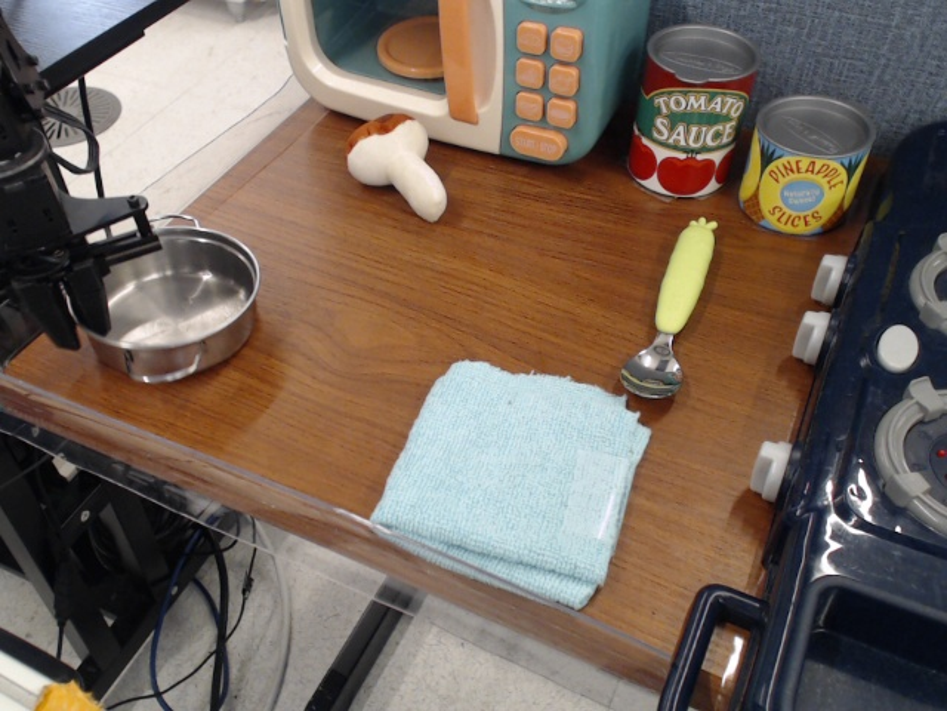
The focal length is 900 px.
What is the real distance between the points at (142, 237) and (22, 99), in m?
0.090
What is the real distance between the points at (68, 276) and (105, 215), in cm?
3.8
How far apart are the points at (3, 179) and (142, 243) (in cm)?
7.8
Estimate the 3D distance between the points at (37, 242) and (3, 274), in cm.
3.2
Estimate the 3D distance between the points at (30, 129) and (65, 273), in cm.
7.4
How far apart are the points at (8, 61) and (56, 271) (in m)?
0.111
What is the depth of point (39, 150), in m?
0.394
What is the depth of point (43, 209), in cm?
41.1
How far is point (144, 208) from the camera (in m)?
0.440
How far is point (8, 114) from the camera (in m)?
0.376
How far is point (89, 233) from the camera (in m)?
0.430
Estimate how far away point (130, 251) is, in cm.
45.2
